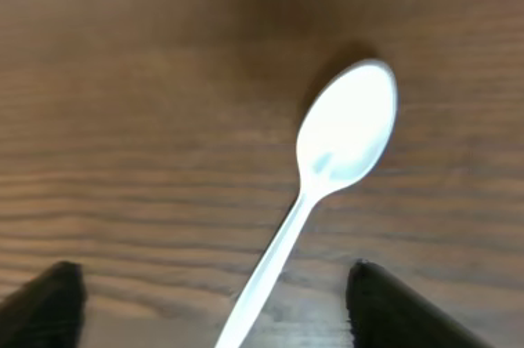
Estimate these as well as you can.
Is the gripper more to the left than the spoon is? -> Yes
